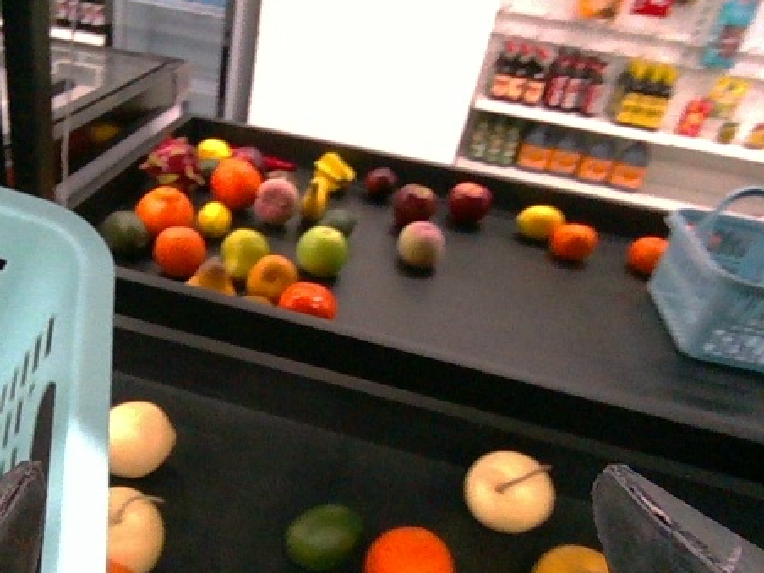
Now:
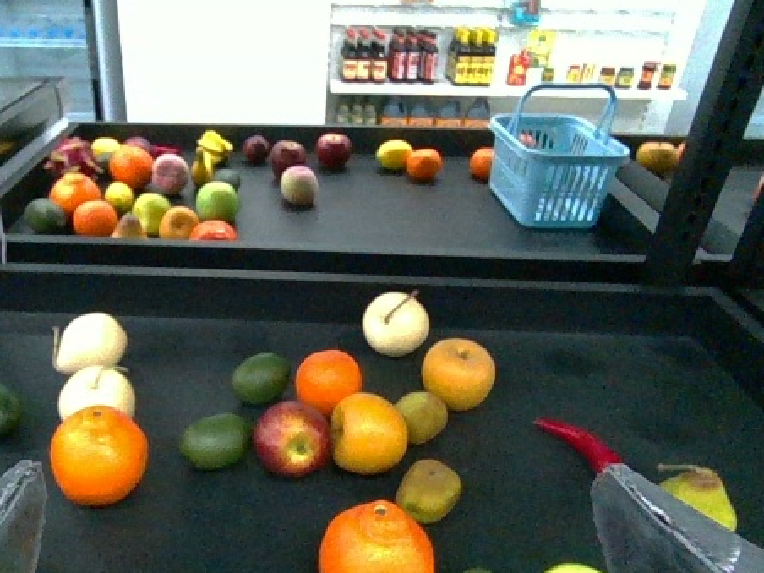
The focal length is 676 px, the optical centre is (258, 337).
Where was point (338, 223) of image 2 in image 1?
[458, 304]
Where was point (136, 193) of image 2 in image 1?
[233, 218]
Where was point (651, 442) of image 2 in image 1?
out of view
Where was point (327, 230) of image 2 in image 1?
[443, 313]
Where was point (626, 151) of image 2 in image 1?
out of view
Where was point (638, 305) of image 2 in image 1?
out of view
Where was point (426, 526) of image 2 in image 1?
out of view
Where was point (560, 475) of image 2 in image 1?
out of view
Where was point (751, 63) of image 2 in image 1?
out of view
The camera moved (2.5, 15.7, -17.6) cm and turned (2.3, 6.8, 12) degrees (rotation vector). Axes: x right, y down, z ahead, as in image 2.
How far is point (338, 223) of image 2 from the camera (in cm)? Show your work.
Same point in image 1: (458, 304)
Lens distortion: small
Corrected for the turn = (458, 304) rotated by (-2.3, -6.8, -12) degrees = (366, 300)
Parallax in y = 300 - 223 = 77 px
Pixels from centre = 300 - 337 = -37 px
Depth = (focal length * move down - pixels from centre * move ahead) / parallax = (676 * 15.7 - (-37) * (-17.6)) / 77 = (10613.2 - 651.2) / 77 = 9962 / 77 = 129.4 cm
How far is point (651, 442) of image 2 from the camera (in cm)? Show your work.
Same point in image 1: out of view, so can't triangulate
Depth ~ 75.5 cm
